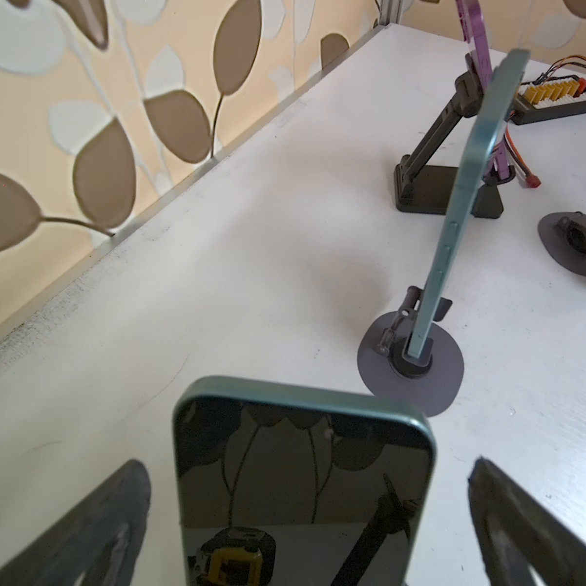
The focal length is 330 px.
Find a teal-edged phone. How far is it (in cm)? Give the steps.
Position in the image: (303, 482)
Endpoints: (176, 481), (431, 481)
Apparent size = 431 − 176 = 255 px
True size ≈ 6.9 cm
Distance from the camera = focal length × true size / apparent size = 330 × 6.9 / 255 = 8.9 cm
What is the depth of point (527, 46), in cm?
60.5
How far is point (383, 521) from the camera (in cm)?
9.1
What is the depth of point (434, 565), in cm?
20.2
